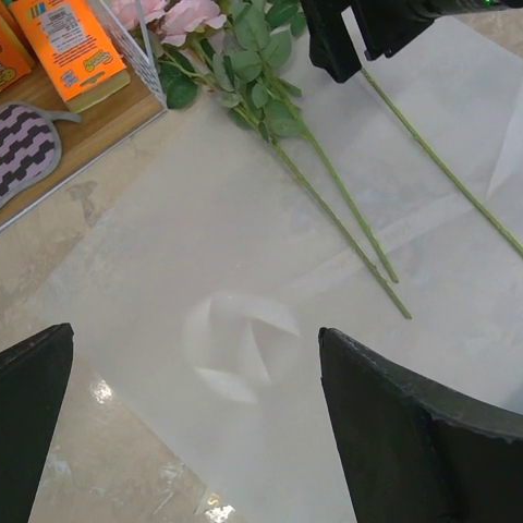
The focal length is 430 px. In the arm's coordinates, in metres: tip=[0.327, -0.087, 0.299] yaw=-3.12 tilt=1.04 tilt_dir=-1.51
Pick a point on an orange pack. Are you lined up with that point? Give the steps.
Orange pack: at (75, 51)
Going straight down, the gripper lands at: (222, 344)
Error right in the picture ≈ -0.144 m
Error up in the picture ≈ 0.285 m
Picture right, in the arm's axes = (cos(yaw), sin(yaw)) = (cos(-3.12), sin(-3.12)) = (-1.000, -0.022)
Picture up, in the arm's axes = (-sin(yaw), cos(yaw)) = (0.022, -1.000)
Move = error right · picture right + error up · picture up = -0.144 · (-1.000, -0.022) + 0.285 · (0.022, -1.000) = (0.150, -0.282) m
Target = tip + move = (0.327, -0.087) + (0.150, -0.282) = (0.477, -0.369) m
Distance to move = √(0.150² + (-0.282)²) = 0.319 m
Lined up (within 0.02 m)? 0.319 ≥ 0.02, so no
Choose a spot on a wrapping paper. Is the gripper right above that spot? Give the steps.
Wrapping paper: at (196, 294)
Going straight down, the gripper lands at: (222, 344)
Error right in the picture ≈ -0.026 m
Error up in the picture ≈ 0.051 m
Picture right, in the arm's axes = (cos(yaw), sin(yaw)) = (cos(-3.12), sin(-3.12)) = (-1.000, -0.022)
Picture up, in the arm's axes = (-sin(yaw), cos(yaw)) = (0.022, -1.000)
Move = error right · picture right + error up · picture up = -0.026 · (-1.000, -0.022) + 0.051 · (0.022, -1.000) = (0.027, -0.050) m
Target = tip + move = (0.327, -0.087) + (0.027, -0.050) = (0.354, -0.137) m
Distance to move = √(0.027² + (-0.050)²) = 0.057 m
Lined up (within 0.02 m)? 0.057 ≥ 0.02, so no
